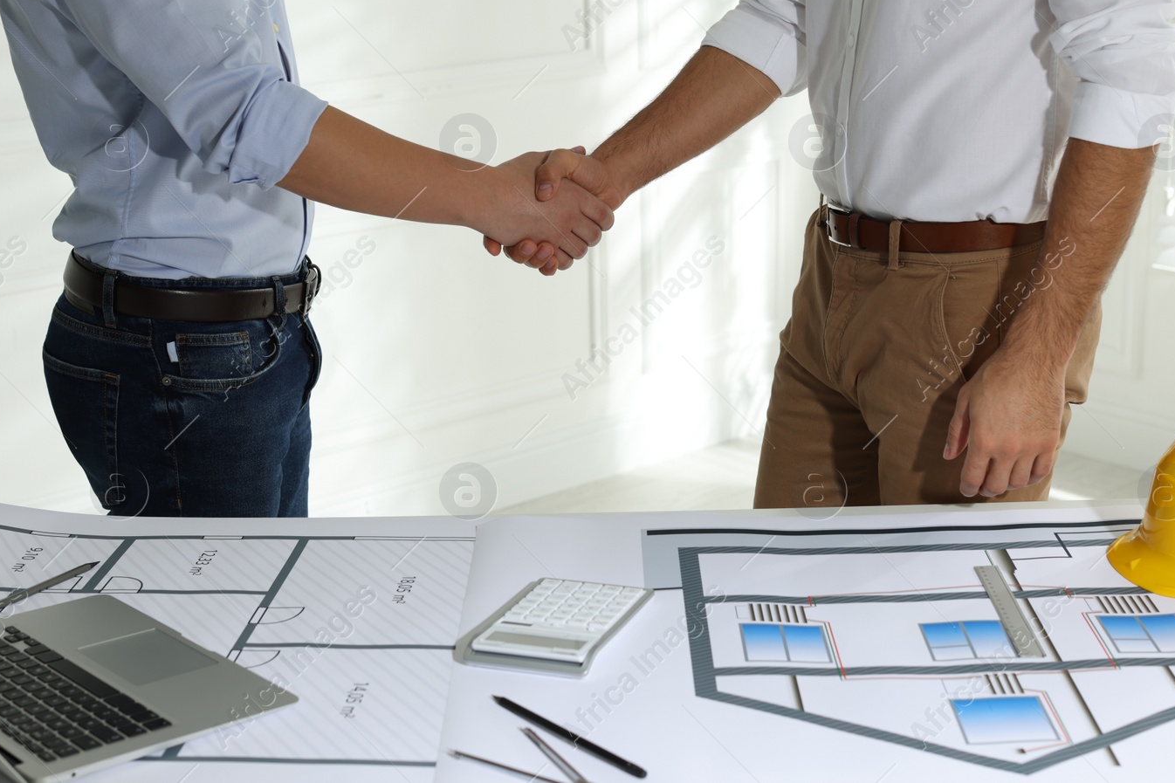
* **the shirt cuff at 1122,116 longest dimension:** 14cm
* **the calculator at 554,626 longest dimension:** 23cm
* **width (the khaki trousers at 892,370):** 47cm
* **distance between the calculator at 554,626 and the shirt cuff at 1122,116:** 103cm
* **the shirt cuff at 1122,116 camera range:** 258cm
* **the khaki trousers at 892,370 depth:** 281cm
